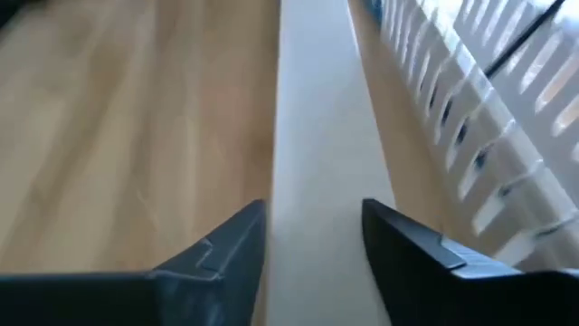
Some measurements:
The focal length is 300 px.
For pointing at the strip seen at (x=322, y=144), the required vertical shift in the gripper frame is up.
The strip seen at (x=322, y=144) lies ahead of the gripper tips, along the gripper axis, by 20 mm.
